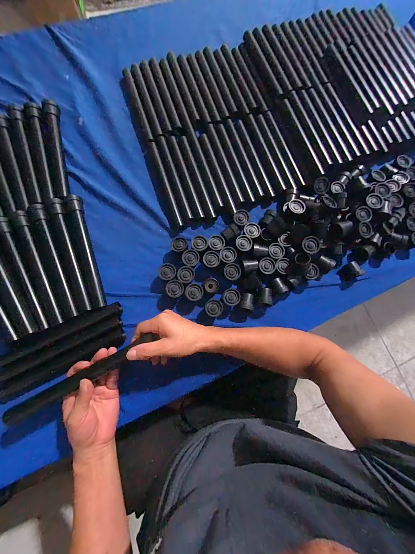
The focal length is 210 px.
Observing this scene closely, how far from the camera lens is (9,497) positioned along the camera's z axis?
0.863 m

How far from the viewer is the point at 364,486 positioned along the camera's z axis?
0.183 m

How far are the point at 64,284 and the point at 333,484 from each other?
0.489 metres

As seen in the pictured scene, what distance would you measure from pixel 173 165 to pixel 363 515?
58.6cm

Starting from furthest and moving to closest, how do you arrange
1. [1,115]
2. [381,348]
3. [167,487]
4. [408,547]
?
1. [381,348]
2. [1,115]
3. [167,487]
4. [408,547]

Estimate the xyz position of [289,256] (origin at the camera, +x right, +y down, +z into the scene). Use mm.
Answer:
(174, -43, 436)

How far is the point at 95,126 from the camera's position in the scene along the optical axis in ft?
1.625

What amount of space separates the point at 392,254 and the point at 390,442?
0.416 meters

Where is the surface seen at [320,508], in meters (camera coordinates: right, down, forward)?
(0.104, 0.212, 0.188)

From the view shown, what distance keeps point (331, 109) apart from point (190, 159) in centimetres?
37.7

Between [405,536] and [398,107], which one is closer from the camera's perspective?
[405,536]

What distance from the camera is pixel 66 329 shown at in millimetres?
388

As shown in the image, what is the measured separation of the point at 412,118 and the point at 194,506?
2.853 ft

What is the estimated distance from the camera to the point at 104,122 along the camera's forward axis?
0.502m

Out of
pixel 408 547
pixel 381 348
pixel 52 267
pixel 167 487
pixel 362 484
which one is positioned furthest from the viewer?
pixel 381 348

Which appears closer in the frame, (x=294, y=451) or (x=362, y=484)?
(x=362, y=484)

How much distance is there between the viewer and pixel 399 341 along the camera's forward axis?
3.731 ft

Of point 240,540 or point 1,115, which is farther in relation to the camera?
point 1,115

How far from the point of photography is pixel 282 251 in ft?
1.437

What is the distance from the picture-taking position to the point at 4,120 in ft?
1.504

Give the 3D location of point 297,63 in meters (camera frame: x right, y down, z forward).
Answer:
(0.229, -0.547, 0.526)

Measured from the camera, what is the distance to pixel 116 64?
0.526 metres

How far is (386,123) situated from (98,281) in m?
0.756
